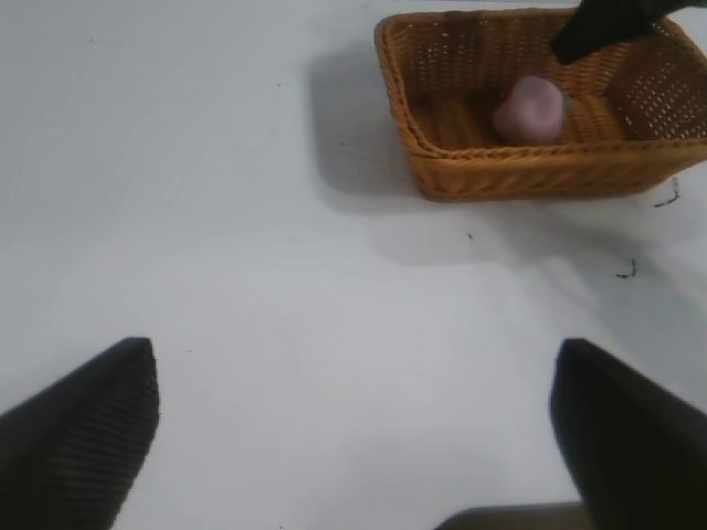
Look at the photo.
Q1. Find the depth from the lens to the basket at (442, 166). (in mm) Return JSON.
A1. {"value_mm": 370}

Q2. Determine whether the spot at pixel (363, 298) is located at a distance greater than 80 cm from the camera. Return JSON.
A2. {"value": false}

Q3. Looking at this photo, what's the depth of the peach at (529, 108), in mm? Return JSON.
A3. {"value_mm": 438}

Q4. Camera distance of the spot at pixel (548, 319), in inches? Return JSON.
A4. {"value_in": 15.0}

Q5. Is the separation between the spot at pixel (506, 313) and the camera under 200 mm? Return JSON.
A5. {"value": false}

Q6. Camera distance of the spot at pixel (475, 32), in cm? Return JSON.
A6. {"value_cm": 46.2}

